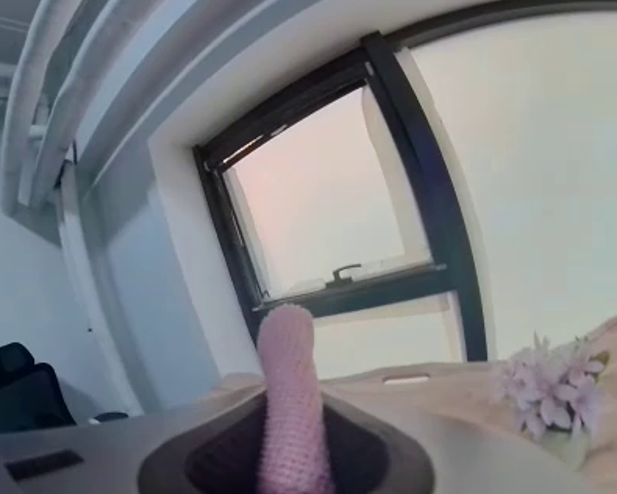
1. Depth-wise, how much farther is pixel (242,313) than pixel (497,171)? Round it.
About 15 inches.
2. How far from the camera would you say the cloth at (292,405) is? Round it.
About 3 inches.
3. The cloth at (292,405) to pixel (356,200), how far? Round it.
About 35 inches.
